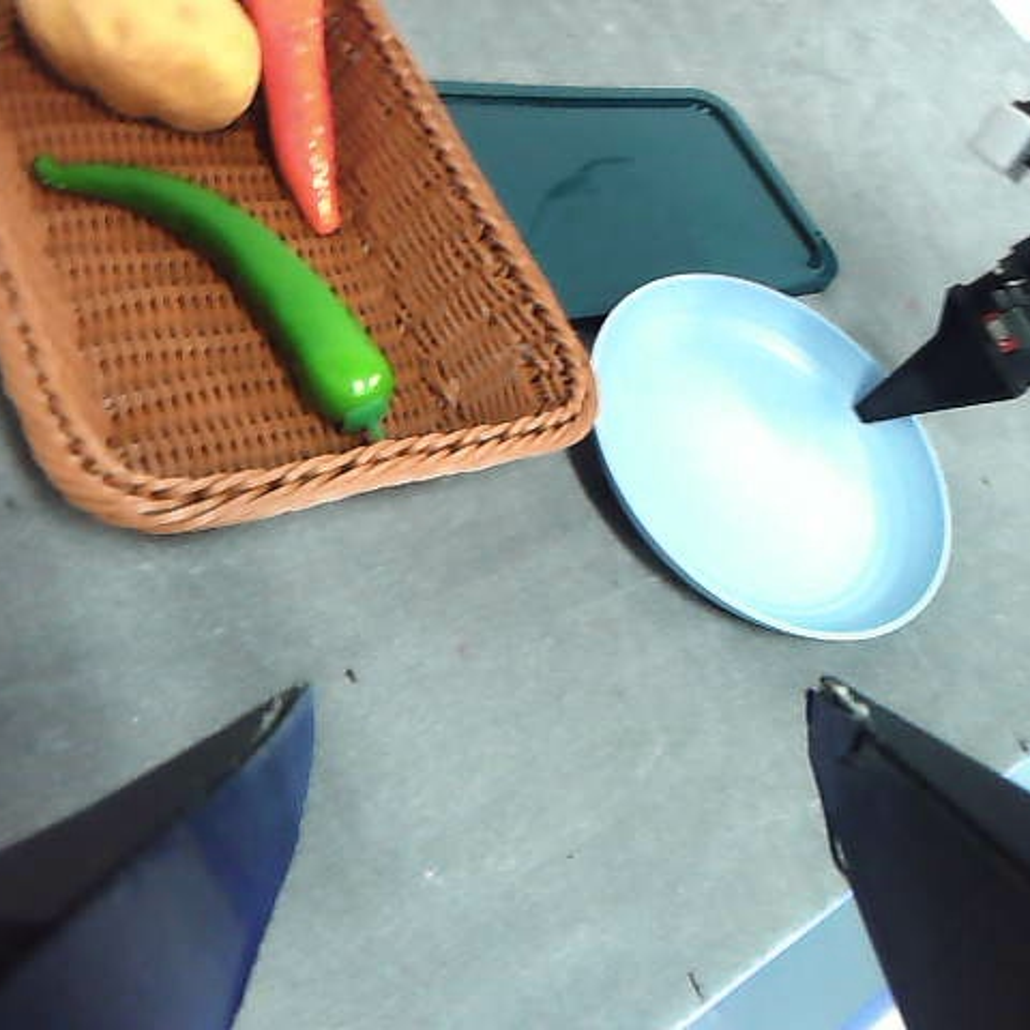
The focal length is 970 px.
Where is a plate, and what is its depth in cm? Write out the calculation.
Position in the image: (775, 462)
Edges: (641, 288), (890, 632)
Size in the image = √((890 - 641)² + (632 - 288)²) = 425 px
Physical size ≈ 20.0 cm
Depth = focal length · physical size / size in the image = 970 · 20.0 / 425 = 45.6 cm
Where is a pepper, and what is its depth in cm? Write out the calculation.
Position in the image: (249, 269)
Edges: (105, 164), (392, 400)
Size in the image = √((392 - 105)² + (400 - 164)²) = 372 px
Physical size ≈ 14.6 cm
Depth = focal length · physical size / size in the image = 970 · 14.6 / 372 = 38.1 cm
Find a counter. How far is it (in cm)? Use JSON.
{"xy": [507, 730], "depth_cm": 35.3}
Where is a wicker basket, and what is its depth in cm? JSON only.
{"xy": [121, 483], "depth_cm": 27.1}
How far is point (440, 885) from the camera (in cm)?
31.7
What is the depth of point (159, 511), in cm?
27.4
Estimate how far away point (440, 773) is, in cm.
33.5
